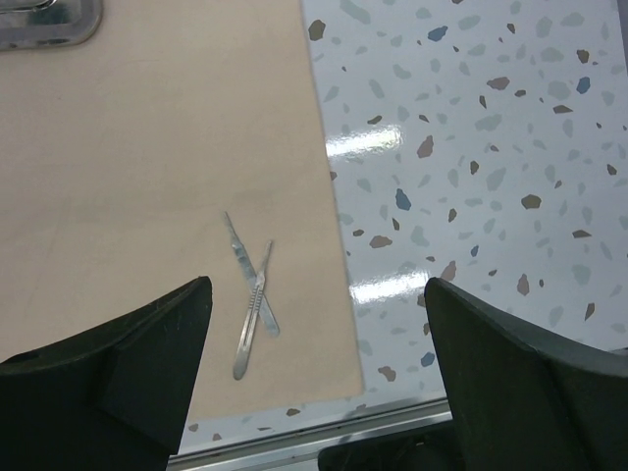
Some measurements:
dist the spot at column 27, row 325 to the spot at column 323, row 220 (inches): 12
sensor-to-spot at column 401, row 384 distance (inches): 15
which nearer the spot at column 575, row 393 vs the spot at column 610, row 63: spot at column 575, row 393
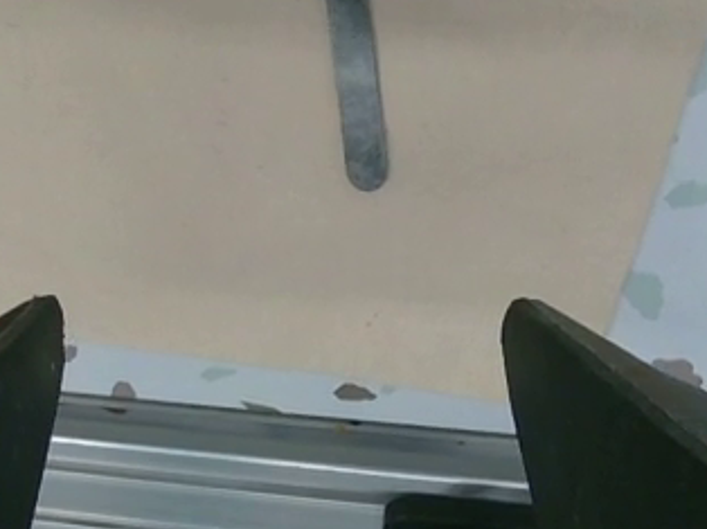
dist the spot at column 334, row 284 to the spot at column 514, row 145 (inches): 3
sensor-to-spot at column 334, row 284 distance (inches): 11
which nearer the spot at column 262, row 296 vs the spot at column 467, row 91: spot at column 467, row 91
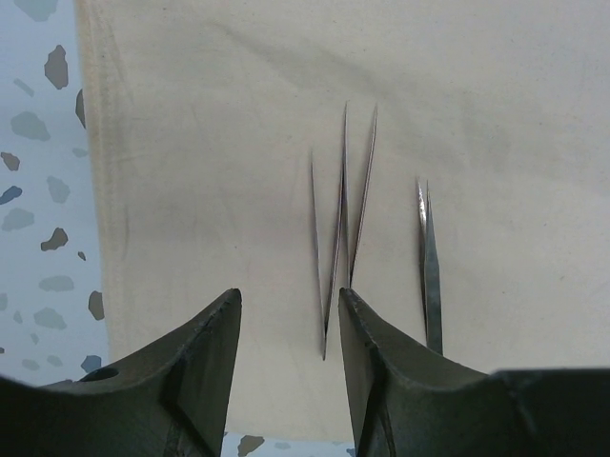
dist the spot at column 439, row 82 to the spot at column 317, row 429 (inches): 10
sensor-to-spot at column 317, row 429 distance (inches): 10
which nearer the spot at column 392, row 392 vs the spot at column 387, row 110: spot at column 392, row 392
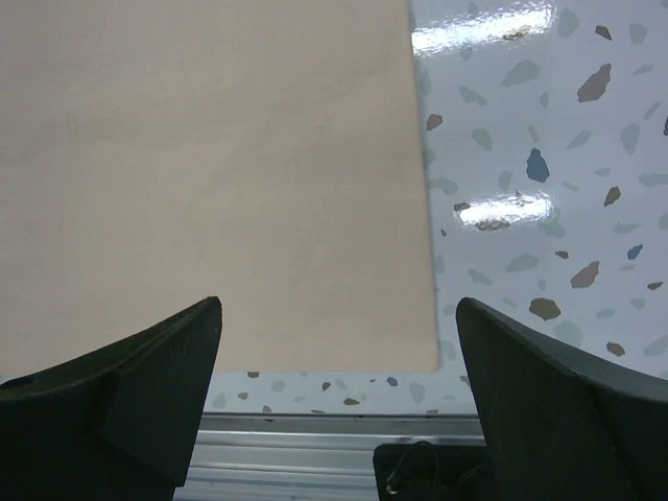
dist the spot at column 77, row 389 to the spot at column 502, row 208 (inches): 10
sensor-to-spot at column 33, row 32 distance (inches): 11
which nearer the spot at column 396, row 332 vs the spot at column 447, row 184: spot at column 447, row 184
